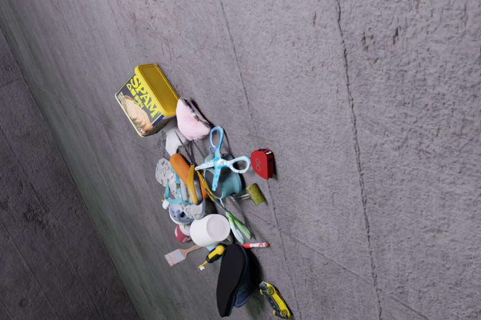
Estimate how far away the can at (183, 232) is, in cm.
147.2
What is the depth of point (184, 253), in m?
1.398
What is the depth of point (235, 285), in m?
1.238
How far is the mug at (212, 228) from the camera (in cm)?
127.0
